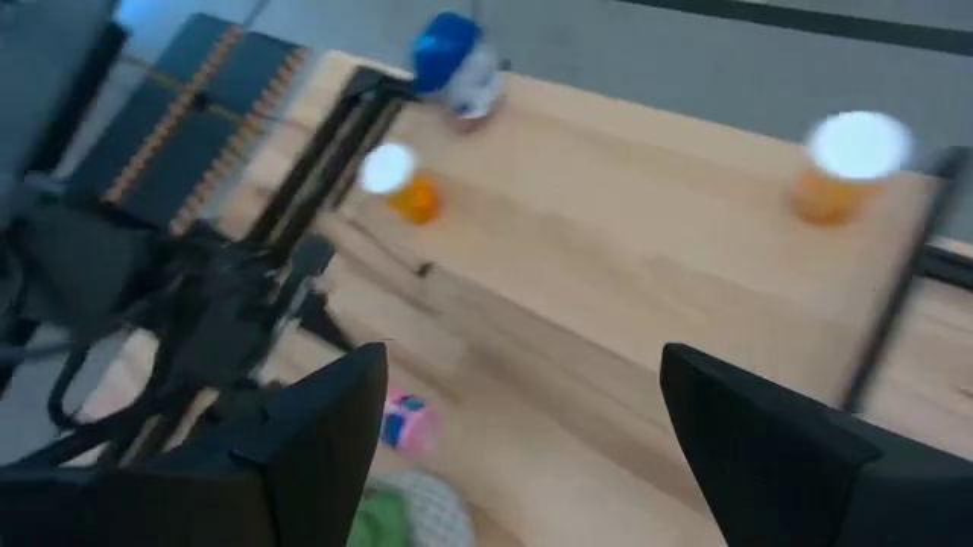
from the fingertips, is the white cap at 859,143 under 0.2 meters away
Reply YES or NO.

NO

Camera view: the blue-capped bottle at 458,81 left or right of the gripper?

left

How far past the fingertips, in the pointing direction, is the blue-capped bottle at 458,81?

around 0.339 meters

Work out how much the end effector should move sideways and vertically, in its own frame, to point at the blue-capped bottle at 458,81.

left by 0.031 meters and up by 0.063 meters

